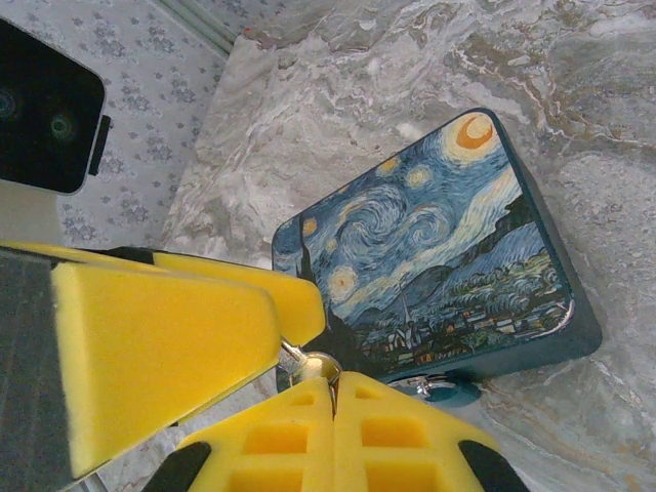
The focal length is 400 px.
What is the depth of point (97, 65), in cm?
61.6
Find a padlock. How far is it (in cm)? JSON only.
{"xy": [431, 267], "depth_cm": 20.4}
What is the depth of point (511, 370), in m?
0.221
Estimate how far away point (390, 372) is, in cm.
20.0
